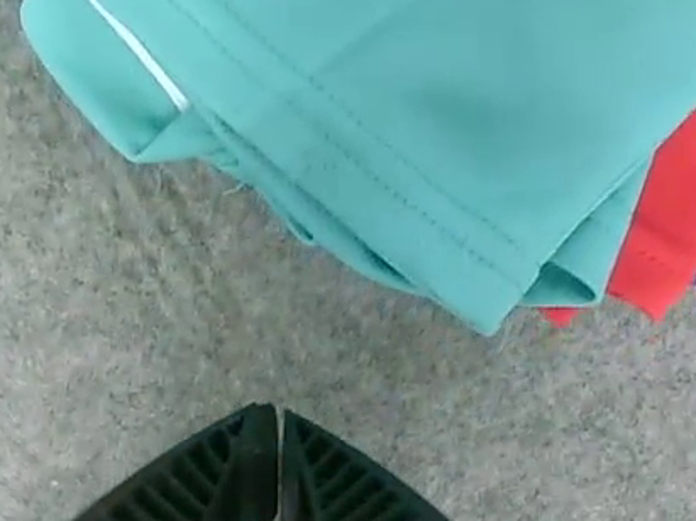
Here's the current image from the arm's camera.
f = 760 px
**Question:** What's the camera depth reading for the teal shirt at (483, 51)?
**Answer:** Roughly 15.0 cm from the viewpoint.

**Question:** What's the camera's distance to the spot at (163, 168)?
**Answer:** 22.3 cm from the camera.

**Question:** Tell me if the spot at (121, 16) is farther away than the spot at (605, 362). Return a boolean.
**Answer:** False

